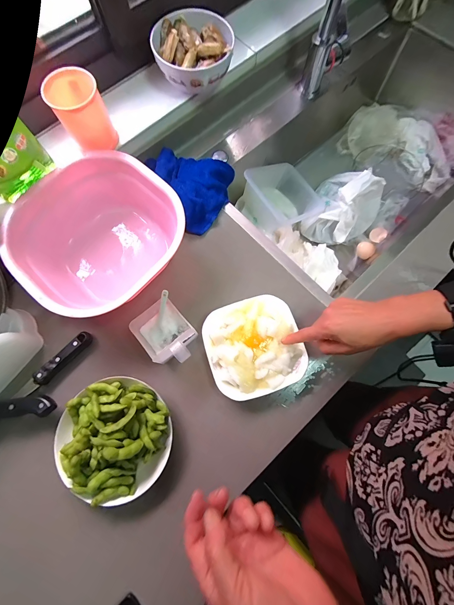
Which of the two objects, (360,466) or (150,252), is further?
(150,252)

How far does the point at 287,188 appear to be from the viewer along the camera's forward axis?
0.718m

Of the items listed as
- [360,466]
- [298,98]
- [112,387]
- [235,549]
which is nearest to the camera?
[235,549]

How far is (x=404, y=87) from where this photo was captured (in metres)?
0.808

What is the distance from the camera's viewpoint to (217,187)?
1.718ft

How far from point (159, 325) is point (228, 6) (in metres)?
0.715

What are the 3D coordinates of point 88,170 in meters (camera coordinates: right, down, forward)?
(-0.243, -0.232, 0.459)

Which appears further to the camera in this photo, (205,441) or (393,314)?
(205,441)

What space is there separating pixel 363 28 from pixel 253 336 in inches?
38.69

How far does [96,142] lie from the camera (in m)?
0.469

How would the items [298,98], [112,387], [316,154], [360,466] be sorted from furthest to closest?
[316,154] > [298,98] > [112,387] > [360,466]

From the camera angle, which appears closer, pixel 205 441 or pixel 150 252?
pixel 205 441

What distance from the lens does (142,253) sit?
0.517 metres

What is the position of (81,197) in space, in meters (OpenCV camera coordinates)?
(-0.265, -0.191, 0.476)

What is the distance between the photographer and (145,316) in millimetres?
441

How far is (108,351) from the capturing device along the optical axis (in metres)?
0.468

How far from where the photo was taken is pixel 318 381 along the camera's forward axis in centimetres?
44.8

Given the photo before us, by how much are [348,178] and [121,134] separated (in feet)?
1.818

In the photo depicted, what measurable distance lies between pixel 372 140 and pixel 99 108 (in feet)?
2.513

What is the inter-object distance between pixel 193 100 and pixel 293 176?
1.004ft

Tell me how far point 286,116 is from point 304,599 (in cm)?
90.4

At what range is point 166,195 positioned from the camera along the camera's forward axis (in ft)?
1.447

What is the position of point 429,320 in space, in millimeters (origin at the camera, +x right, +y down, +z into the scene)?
(246, 21, 316)
